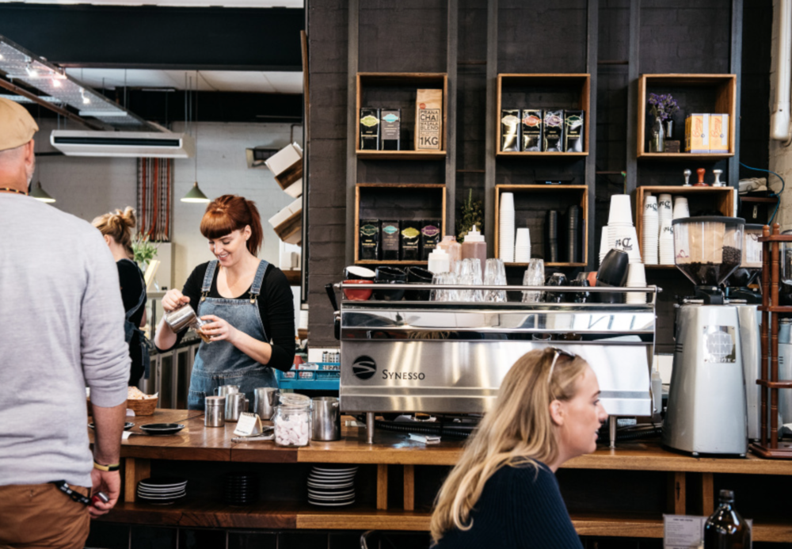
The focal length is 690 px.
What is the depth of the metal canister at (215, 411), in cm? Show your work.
Endpoints: (215, 395), (214, 427)
Actual size: about 10.8 cm
Size in pixels = sqrt((215 - 214)^2 + (427 - 395)^2) = 32 px
Distance from the camera = focal length * actual size / size in pixels = 690 * 10.8 / 32 = 232.9 cm
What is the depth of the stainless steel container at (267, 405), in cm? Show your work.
Endpoints: (266, 387), (266, 420)
Actual size: about 11.8 cm
Size in pixels = 420 - 387 = 33 px
Distance from the camera = focal length * actual size / size in pixels = 690 * 11.8 / 33 = 246.7 cm
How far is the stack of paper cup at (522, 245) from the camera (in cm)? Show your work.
Endpoints: (523, 227), (522, 262)
Actual size: about 20.6 cm
Size in pixels = sqrt((523 - 522)^2 + (262 - 227)^2) = 35 px
Distance from the camera = focal length * actual size / size in pixels = 690 * 20.6 / 35 = 406.1 cm
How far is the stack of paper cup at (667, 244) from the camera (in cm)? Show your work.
Endpoints: (667, 219), (669, 265)
Actual size: about 26.6 cm
Size in pixels = sqrt((669 - 667)^2 + (265 - 219)^2) = 46 px
Distance from the camera = focal length * actual size / size in pixels = 690 * 26.6 / 46 = 399.0 cm
